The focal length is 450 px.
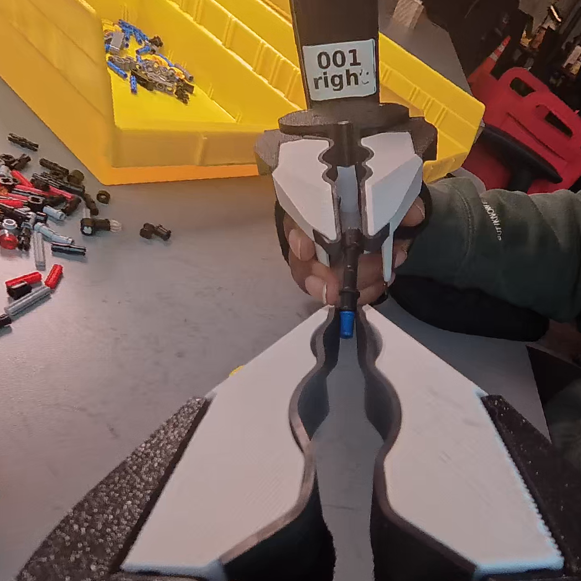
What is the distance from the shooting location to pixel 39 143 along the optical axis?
34.8cm

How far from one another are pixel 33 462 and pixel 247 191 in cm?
27.6

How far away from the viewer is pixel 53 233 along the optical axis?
278mm

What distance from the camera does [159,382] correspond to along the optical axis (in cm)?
22.8

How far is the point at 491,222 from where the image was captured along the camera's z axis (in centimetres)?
34.0

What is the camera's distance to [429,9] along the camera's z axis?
3.60 meters

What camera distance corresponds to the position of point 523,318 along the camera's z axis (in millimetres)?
376

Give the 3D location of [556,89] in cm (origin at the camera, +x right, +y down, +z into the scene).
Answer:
(255.6, -186.6, 423.2)

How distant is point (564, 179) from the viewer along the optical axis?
1.03m

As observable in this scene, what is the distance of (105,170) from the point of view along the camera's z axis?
0.33 metres

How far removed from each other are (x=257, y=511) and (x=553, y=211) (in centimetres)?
38.1

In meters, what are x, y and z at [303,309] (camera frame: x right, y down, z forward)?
(0.012, 0.016, 0.310)

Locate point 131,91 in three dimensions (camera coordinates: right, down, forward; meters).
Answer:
(-0.131, -0.166, 0.446)

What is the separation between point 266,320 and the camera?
290mm
